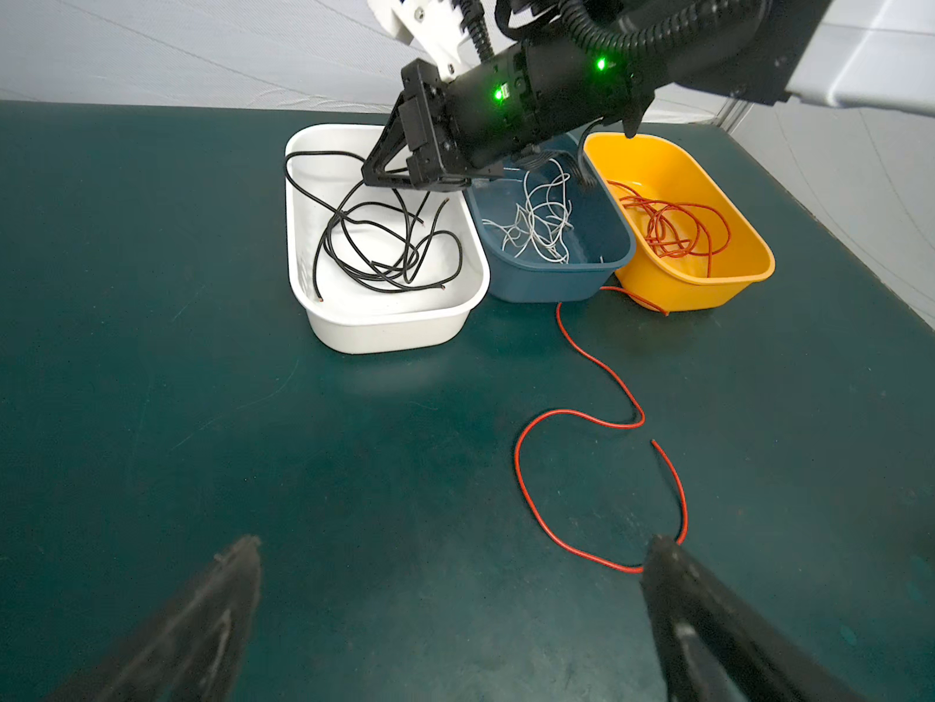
lateral and vertical fingertip move to the ribbed black conduit hose at x=609, y=40	right 8.3 centimeters, up 12.4 centimeters
the ribbed black conduit hose at x=609, y=40 distance along gripper axis	17.1 centimeters
